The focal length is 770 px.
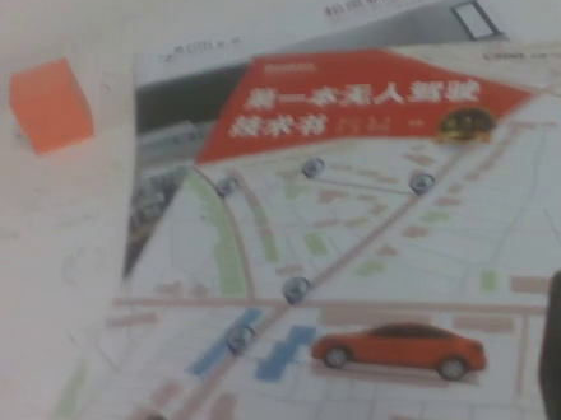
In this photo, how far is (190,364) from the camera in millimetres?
299

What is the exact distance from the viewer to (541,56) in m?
0.388

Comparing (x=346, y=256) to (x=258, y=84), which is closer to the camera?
(x=346, y=256)

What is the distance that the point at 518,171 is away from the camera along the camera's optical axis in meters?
0.333

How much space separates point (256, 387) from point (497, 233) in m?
0.114

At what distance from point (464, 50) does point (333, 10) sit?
0.379 feet

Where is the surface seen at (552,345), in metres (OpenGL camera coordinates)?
(0.042, -0.021, -0.119)

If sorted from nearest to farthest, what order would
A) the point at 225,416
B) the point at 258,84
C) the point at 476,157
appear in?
1. the point at 225,416
2. the point at 476,157
3. the point at 258,84

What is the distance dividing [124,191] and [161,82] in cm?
10.0

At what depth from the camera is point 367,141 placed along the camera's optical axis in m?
0.372

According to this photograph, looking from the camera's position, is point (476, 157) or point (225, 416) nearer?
point (225, 416)

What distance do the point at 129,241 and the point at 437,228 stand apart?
0.490 ft

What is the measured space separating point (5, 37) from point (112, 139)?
0.201 metres

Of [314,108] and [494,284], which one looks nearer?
[494,284]

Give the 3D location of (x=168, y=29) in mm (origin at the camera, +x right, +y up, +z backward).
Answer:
(-77, 125, -531)

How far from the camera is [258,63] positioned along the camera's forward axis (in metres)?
0.460

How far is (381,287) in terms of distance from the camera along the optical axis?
0.999 ft

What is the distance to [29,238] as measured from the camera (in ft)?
1.297

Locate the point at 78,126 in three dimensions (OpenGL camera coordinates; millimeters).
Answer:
(-118, 49, -451)

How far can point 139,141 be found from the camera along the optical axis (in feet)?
1.428

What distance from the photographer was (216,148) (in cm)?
40.4

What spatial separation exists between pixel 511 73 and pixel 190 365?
0.216 meters

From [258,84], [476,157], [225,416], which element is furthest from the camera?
[258,84]
